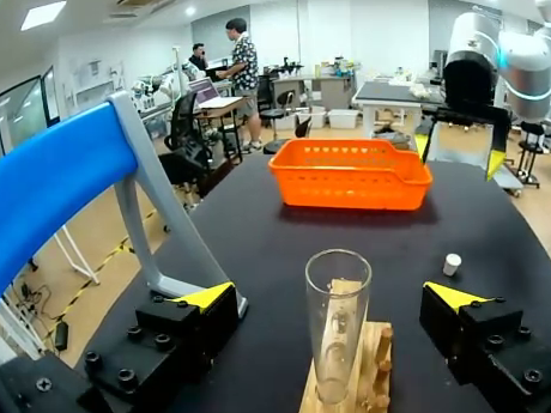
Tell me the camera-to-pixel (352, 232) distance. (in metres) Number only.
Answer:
0.400
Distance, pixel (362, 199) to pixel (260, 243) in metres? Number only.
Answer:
0.194
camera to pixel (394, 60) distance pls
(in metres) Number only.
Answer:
3.930
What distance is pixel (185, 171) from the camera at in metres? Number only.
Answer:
1.527
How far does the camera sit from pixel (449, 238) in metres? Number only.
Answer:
0.340
